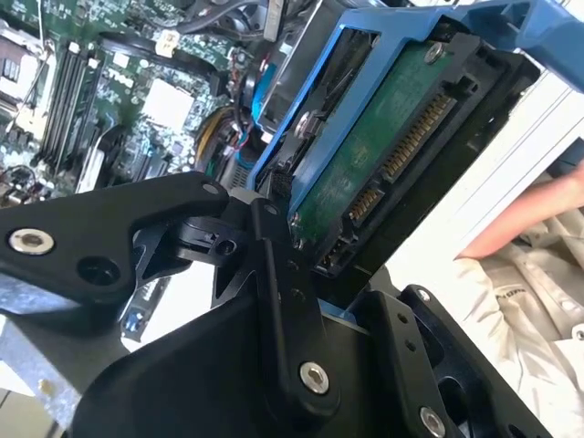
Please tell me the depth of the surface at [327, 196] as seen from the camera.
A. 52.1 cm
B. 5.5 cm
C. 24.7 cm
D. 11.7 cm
D
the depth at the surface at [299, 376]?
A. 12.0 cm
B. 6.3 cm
B
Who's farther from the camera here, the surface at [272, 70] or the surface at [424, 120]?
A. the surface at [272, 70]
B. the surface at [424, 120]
A
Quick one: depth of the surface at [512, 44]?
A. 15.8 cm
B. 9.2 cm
B
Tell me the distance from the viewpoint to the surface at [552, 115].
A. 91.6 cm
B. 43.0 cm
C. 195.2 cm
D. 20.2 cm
B
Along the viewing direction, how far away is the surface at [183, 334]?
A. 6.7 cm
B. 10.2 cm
A
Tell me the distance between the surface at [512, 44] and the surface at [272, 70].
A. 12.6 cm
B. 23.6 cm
B
